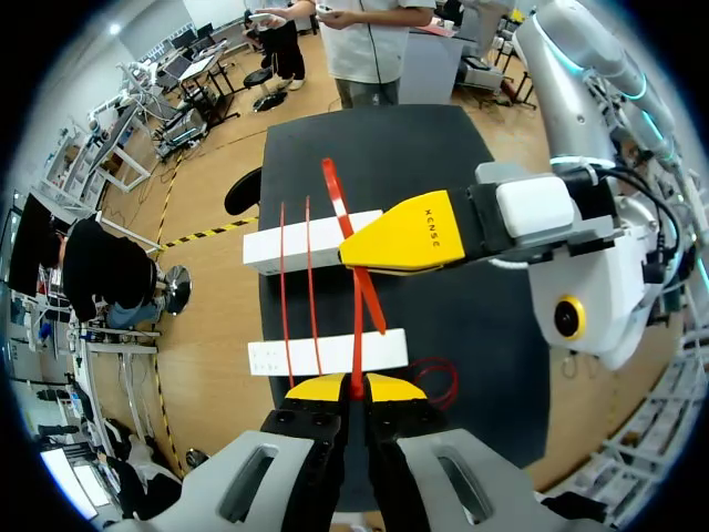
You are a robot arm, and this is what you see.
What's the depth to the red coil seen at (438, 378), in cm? about 44.9 centimetres
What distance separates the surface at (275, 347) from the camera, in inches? about 14.8 inches
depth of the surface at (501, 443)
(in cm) about 38.8 centimetres
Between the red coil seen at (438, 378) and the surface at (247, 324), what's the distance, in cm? about 117.6 centimetres
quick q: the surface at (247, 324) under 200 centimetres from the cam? yes
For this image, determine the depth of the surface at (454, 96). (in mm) about 1649 millimetres
